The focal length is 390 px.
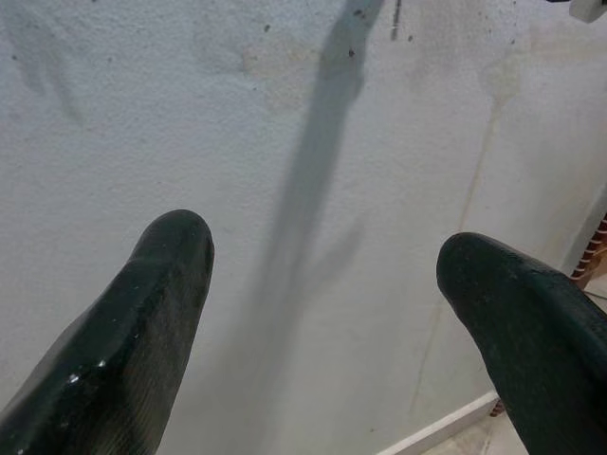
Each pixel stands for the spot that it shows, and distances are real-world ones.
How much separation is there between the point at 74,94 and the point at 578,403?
27.1cm

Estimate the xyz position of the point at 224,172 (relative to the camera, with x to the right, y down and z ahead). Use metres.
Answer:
(-0.065, -0.044, 0.300)

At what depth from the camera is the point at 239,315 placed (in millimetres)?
390

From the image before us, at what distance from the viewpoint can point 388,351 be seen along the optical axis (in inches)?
22.32

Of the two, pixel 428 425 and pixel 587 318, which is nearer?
pixel 587 318

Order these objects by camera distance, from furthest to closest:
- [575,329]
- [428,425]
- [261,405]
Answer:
[428,425] → [261,405] → [575,329]

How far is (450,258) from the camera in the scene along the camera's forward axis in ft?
0.335

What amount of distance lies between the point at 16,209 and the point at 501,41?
1.400 feet

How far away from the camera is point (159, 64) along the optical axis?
0.788ft

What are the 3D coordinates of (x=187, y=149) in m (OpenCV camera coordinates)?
(-0.087, -0.058, 0.276)

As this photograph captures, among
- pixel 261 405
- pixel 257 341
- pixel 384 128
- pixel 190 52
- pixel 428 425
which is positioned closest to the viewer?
pixel 190 52

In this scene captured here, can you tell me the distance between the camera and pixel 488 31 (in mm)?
351

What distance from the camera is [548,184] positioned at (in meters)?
0.533

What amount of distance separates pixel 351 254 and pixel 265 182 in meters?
0.145

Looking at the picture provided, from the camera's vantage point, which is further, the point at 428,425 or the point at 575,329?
the point at 428,425

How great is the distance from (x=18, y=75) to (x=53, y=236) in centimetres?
10.7

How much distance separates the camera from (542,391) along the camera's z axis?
67 mm

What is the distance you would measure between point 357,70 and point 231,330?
27.5cm

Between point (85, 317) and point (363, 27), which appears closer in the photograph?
point (85, 317)

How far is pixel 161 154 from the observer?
10.61 inches

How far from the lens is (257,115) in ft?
0.945

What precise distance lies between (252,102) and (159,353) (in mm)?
243

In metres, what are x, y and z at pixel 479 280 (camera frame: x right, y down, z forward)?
(0.040, 0.012, 0.088)
